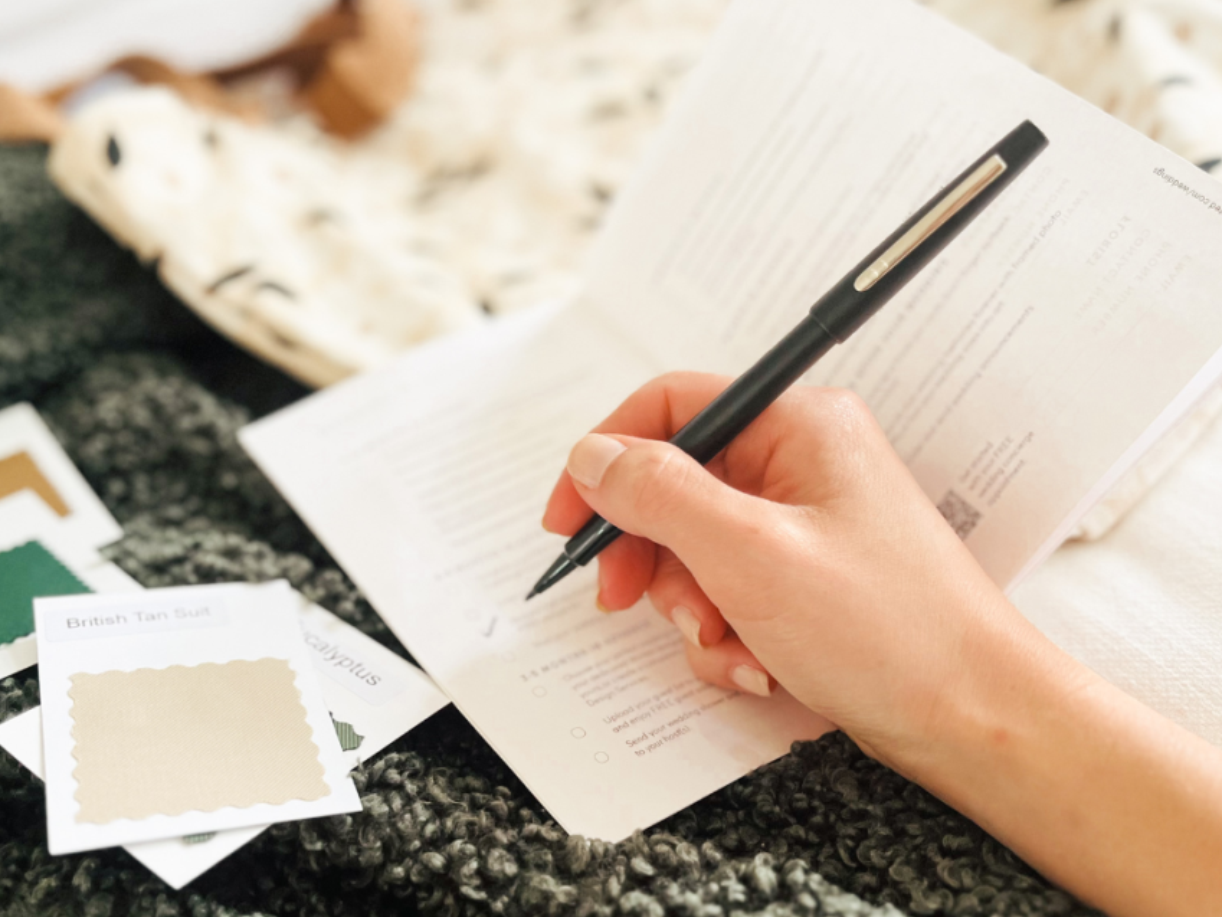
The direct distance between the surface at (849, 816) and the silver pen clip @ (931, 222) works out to 5 inches.
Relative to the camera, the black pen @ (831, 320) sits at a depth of 13 inches.
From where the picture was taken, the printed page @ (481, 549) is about 14 inches away.
